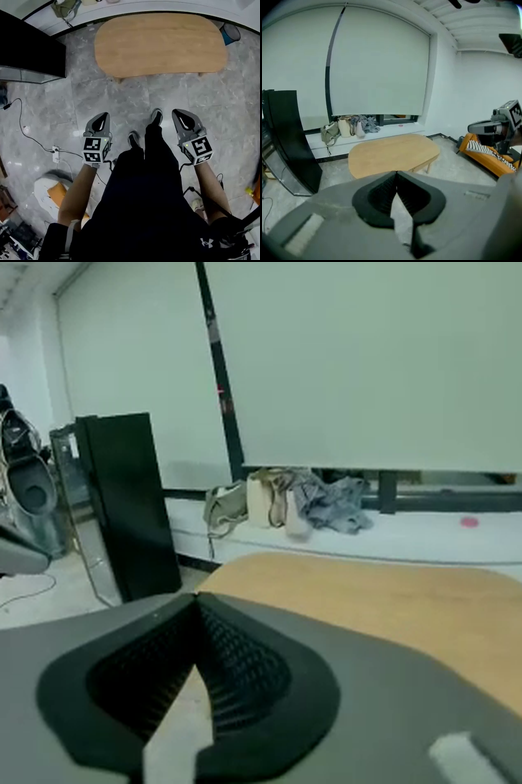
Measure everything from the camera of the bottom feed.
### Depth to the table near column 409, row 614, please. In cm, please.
~61.6 centimetres.

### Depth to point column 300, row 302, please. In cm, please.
~92.4 centimetres.

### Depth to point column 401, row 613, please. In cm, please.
~62.6 centimetres.

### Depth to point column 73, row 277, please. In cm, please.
~118.1 centimetres.

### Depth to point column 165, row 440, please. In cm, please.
~155.3 centimetres.

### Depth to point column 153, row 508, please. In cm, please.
~117.0 centimetres.

